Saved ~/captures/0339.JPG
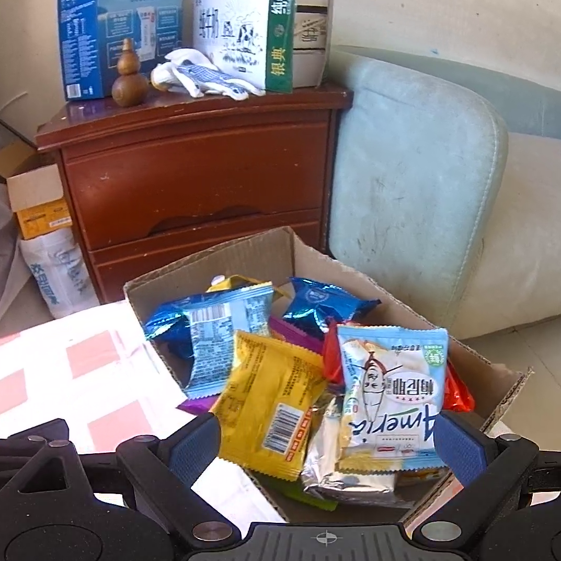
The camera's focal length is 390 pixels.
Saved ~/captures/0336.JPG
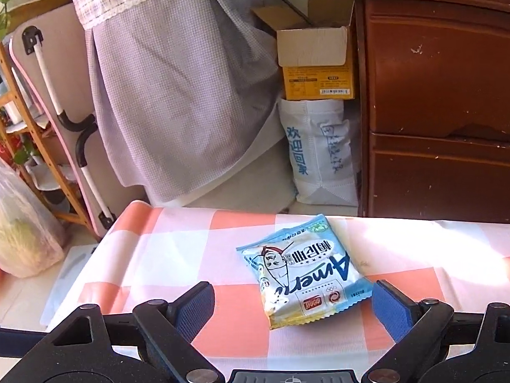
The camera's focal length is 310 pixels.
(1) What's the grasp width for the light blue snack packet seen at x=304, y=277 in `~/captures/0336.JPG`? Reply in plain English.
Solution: Side to side, the width of the light blue snack packet seen at x=304, y=277 in `~/captures/0336.JPG` is about 6.1 cm.
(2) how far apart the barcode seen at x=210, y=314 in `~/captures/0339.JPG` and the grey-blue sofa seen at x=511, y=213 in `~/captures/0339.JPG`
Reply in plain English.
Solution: The direct distance between the barcode seen at x=210, y=314 in `~/captures/0339.JPG` and the grey-blue sofa seen at x=511, y=213 in `~/captures/0339.JPG` works out to 46.9 cm.
